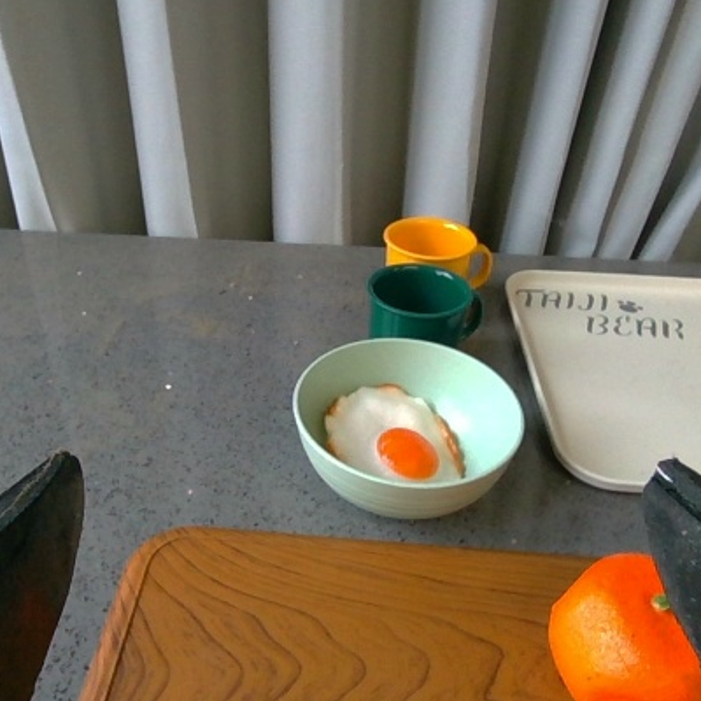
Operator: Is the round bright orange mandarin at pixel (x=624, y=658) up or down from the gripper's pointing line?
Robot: down
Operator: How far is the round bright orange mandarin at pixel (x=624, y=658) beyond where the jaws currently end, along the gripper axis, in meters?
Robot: 0.090
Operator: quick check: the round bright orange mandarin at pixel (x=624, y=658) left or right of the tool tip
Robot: right
